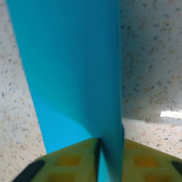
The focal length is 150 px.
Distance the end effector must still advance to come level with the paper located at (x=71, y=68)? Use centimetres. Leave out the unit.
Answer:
2.9
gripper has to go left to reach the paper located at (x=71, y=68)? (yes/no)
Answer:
yes
